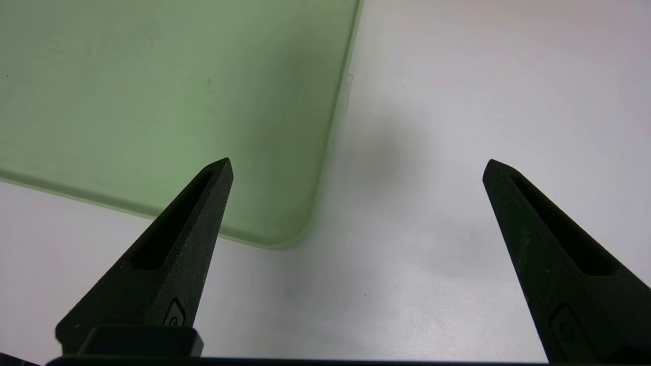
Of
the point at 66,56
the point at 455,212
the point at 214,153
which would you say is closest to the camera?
the point at 455,212

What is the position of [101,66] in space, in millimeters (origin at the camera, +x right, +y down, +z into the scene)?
(-190, -100, 274)

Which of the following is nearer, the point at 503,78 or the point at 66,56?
the point at 503,78

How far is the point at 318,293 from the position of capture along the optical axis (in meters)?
0.245

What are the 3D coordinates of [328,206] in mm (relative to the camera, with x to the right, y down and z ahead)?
(0, 16, 247)

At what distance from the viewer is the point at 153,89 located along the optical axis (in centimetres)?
26.7

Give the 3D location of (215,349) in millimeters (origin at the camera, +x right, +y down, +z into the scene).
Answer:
(-87, 127, 253)

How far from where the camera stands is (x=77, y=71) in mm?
277

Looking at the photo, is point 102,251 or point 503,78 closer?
point 503,78

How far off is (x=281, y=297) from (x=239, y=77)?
0.174 m

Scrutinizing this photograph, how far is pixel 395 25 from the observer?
0.248 meters

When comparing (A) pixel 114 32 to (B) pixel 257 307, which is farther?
(A) pixel 114 32

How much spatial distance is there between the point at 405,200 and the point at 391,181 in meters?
0.017

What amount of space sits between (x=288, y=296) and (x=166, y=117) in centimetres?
17.1

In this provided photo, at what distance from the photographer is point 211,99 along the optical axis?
261 millimetres

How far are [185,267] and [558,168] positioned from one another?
0.248 meters

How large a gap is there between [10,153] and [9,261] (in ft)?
0.304

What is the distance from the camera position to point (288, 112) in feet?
0.828

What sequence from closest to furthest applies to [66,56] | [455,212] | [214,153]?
[455,212]
[214,153]
[66,56]

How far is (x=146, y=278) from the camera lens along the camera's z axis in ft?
0.228

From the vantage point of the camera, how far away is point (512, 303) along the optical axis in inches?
8.99

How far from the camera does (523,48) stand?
0.774ft

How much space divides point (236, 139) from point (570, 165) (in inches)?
9.57
